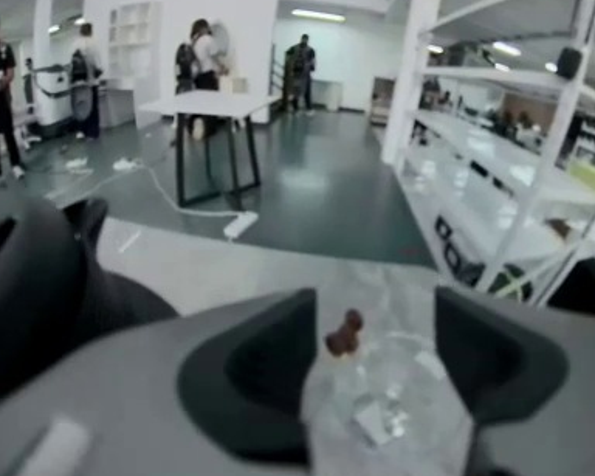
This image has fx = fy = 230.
(1) Estimate the camera's range to the surface at (350, 131). Answer in meters.
Solution: about 3.70 m
(2) How far does the surface at (429, 124) lie from the point of view of this shot? Answer in meters.
Solution: about 1.40 m
(3) Give an estimate of the distance between the surface at (394, 24) and the surface at (392, 228). Answer in meters.
Solution: about 5.36 m
(4) What is the direct line distance between the surface at (429, 124) and the surface at (194, 19)? Answer in meters.
Solution: about 3.58 m
(5) Give me the depth of the surface at (394, 24). Answer in meters.
Solution: about 3.58 m
(6) Find the distance between the surface at (248, 121) and the camera. Answer in meters.
Solution: about 1.62 m
(7) Please report the distance between the lens and the surface at (287, 206). Answer in meters.
Solution: about 1.79 m
